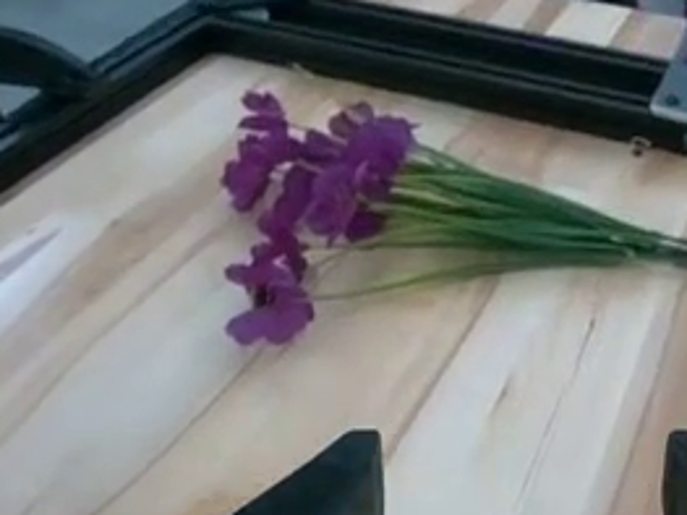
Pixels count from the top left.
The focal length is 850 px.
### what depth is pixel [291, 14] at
22.6 inches

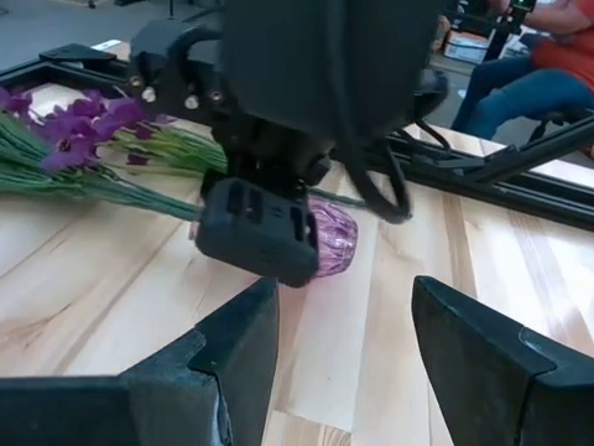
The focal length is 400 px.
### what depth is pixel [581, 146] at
15.0 inches

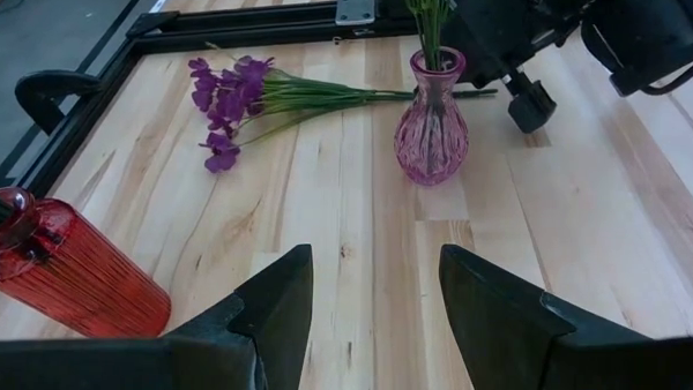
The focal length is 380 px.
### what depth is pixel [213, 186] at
13.9 inches

